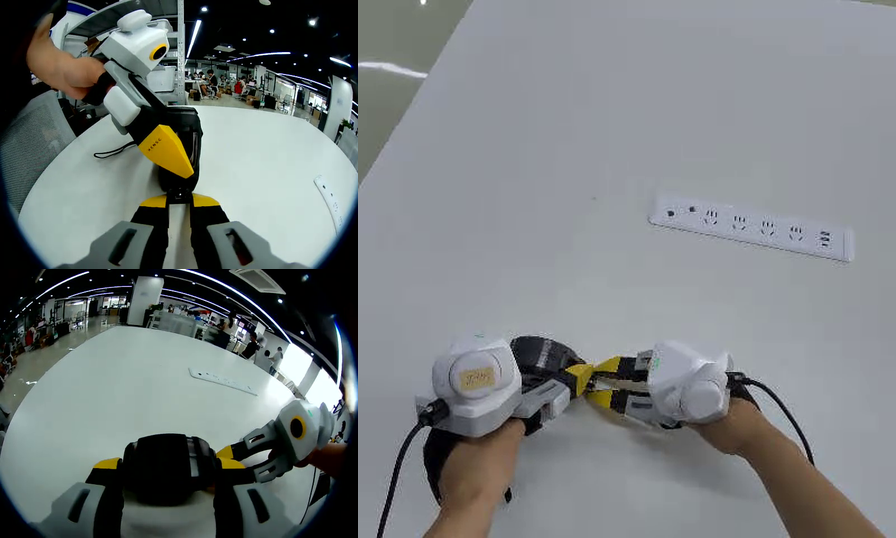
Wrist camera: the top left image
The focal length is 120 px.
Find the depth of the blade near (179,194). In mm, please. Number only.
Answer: 113
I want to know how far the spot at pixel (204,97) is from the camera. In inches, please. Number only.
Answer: 160.7
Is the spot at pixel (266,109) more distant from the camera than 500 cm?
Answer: No
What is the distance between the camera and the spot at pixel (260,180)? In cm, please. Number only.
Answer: 13.5
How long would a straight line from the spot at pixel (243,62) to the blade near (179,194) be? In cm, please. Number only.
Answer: 692.8
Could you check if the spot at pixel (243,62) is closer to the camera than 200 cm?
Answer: No
